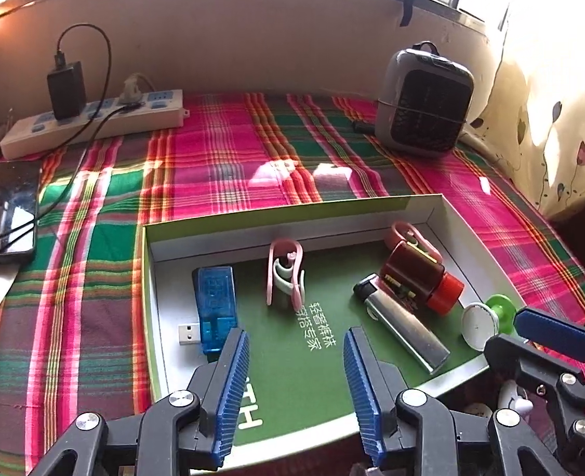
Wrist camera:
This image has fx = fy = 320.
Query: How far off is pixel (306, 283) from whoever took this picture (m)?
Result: It's 0.213 meters away.
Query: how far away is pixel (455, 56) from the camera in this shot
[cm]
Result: Roughly 47.3 centimeters from the viewpoint.
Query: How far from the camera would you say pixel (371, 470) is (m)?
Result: About 0.112 meters.
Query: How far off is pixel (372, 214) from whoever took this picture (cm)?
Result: Somewhere near 24.4 centimeters.
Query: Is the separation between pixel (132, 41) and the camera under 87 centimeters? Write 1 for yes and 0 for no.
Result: 1
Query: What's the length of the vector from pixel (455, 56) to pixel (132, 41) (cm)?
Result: I get 54.8 centimeters.
